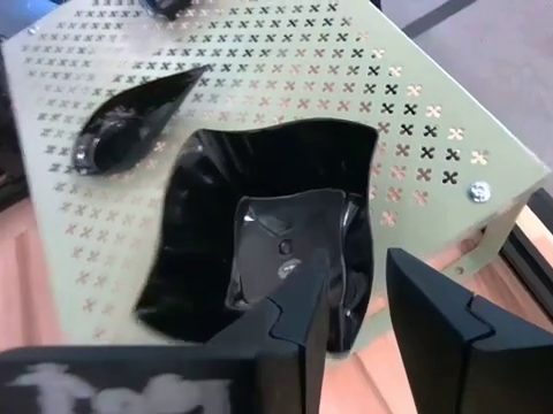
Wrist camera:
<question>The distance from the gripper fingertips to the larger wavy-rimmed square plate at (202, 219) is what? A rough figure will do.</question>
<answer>0.09 m.</answer>
